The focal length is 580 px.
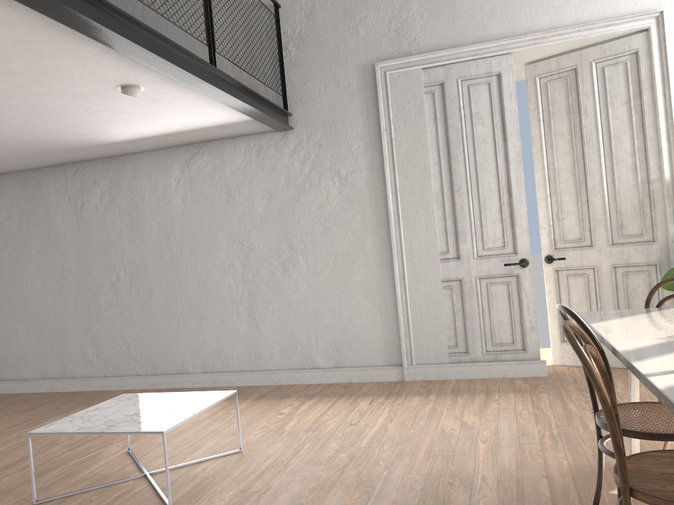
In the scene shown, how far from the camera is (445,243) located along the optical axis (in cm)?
529

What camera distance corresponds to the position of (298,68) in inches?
220

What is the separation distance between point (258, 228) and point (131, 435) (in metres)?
2.25

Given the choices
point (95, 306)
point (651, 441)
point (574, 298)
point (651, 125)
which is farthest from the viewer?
point (95, 306)

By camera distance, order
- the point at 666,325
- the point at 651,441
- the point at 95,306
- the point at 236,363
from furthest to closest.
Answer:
1. the point at 95,306
2. the point at 236,363
3. the point at 651,441
4. the point at 666,325

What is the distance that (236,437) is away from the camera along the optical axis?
4069 millimetres

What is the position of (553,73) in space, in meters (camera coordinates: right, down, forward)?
(1.96, -1.66, 5.27)

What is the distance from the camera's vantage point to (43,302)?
6.45 metres

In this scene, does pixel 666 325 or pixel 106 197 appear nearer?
pixel 666 325

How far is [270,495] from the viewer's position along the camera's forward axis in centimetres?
300

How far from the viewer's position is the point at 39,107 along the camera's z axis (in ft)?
13.8

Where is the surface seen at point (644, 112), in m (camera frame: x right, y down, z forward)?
(2.54, -1.20, 4.82)

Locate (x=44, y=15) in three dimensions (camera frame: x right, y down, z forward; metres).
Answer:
(-1.39, -1.15, 2.77)

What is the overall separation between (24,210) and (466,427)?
17.5ft

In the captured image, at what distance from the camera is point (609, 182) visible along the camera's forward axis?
504 cm

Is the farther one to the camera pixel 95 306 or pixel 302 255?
pixel 95 306

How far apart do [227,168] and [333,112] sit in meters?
1.20

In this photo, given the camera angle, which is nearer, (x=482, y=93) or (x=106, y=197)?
(x=482, y=93)

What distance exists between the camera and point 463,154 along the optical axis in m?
5.20

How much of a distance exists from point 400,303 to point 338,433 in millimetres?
1698

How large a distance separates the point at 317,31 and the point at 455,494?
4.32 meters

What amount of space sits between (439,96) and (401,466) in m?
3.35

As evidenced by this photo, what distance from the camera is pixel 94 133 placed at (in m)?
5.08
